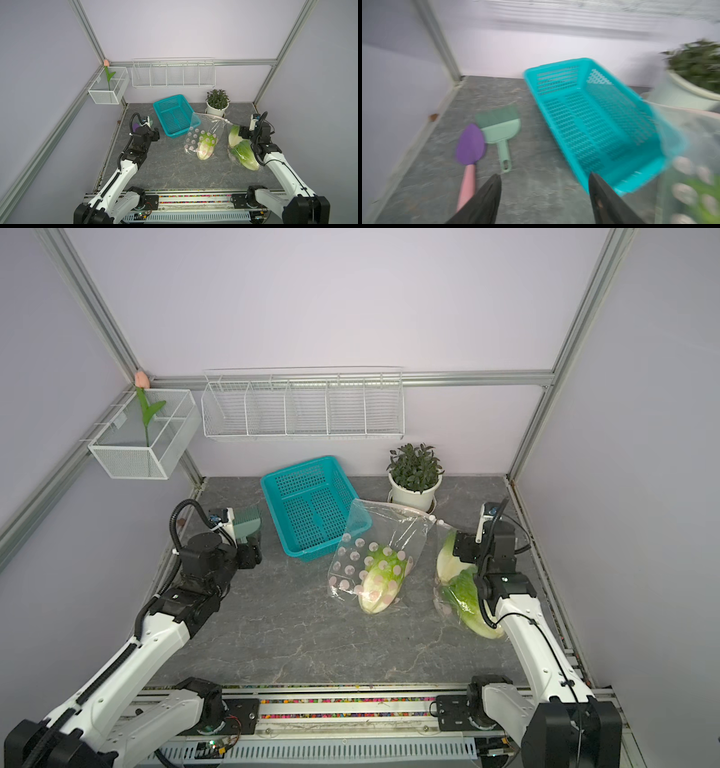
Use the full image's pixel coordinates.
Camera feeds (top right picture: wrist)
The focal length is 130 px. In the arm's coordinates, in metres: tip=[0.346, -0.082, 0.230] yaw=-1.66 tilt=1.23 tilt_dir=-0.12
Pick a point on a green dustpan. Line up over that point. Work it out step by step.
Green dustpan: at (500, 130)
Spot straight below the gripper: (533, 216)
Error right in the image: about -0.104 m
Error up in the image: about 0.183 m
Image right, in the arm's axes = (cos(yaw), sin(yaw)) = (cos(-1.66), sin(-1.66)) = (-0.089, -0.996)
Image up, in the arm's axes = (-sin(yaw), cos(yaw)) = (0.996, -0.089)
Move = error right * image right + error up * image up = -0.104 * (-0.089, -0.996) + 0.183 * (0.996, -0.089) = (0.192, 0.087) m
New position = tip + move = (0.346, -0.082) + (0.192, 0.087) = (0.538, 0.005) m
Distance to move = sqrt(0.192^2 + 0.087^2) = 0.211 m
Already lined up (within 0.02 m)? 0.211 >= 0.02, so no
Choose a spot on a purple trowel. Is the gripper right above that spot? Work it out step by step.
Purple trowel: at (470, 145)
Spot straight below the gripper: (533, 216)
Error right in the image: about -0.171 m
Error up in the image: about 0.136 m
Image right, in the arm's axes = (cos(yaw), sin(yaw)) = (cos(-1.66), sin(-1.66)) = (-0.089, -0.996)
Image up, in the arm's axes = (-sin(yaw), cos(yaw)) = (0.996, -0.089)
Move = error right * image right + error up * image up = -0.171 * (-0.089, -0.996) + 0.136 * (0.996, -0.089) = (0.151, 0.158) m
New position = tip + move = (0.346, -0.082) + (0.151, 0.158) = (0.497, 0.076) m
Distance to move = sqrt(0.151^2 + 0.158^2) = 0.219 m
Lined up (within 0.02 m)? 0.219 >= 0.02, so no
